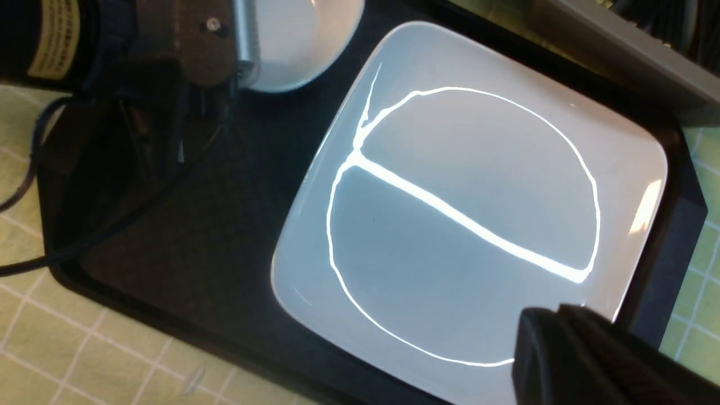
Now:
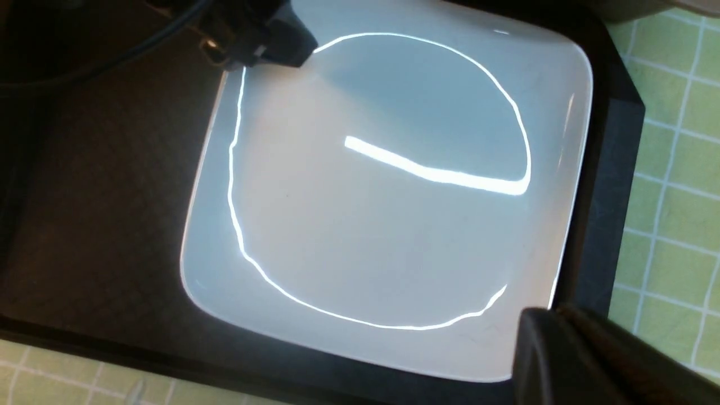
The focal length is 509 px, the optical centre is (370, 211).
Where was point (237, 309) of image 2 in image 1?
[309, 314]
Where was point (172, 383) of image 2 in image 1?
[231, 373]
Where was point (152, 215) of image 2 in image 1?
[248, 211]
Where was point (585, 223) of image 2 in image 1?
[638, 302]
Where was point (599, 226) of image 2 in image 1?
[650, 307]
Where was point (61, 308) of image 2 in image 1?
[144, 279]
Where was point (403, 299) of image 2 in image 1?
[460, 337]
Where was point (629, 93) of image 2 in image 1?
[695, 195]
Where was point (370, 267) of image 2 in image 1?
[435, 301]
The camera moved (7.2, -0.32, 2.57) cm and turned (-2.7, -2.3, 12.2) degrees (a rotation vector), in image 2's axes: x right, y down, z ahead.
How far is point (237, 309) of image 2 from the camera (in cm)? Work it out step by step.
Same point in image 1: (309, 314)
Lens distortion: small
Corrected for the turn = (309, 314) rotated by (2.7, 2.3, -12.2) degrees = (350, 297)
Disparity in x = 350 - 237 = 113 px
Pixels from centre = 350 - 370 = -20 px
Depth = (focal length * move right - pixels from centre * move ahead) / disparity = (509 * 7.2 - (-20) * 2.57) / 113 = (3664.8 - (-51.4)) / 113 = 3716.2 / 113 = 32.9 cm
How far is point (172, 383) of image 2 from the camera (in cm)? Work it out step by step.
Same point in image 1: (231, 373)
Lens distortion: small
Corrected for the turn = (231, 373) rotated by (2.7, 2.3, -12.2) degrees = (288, 369)
Disparity in x = 288 - 172 = 116 px
Pixels from centre = 288 - 370 = -82 px
Depth = (focal length * move right - pixels from centre * move ahead) / disparity = (509 * 7.2 - (-82) * 2.57) / 116 = (3664.8 - (-210.74)) / 116 = 3875.54 / 116 = 33.4 cm
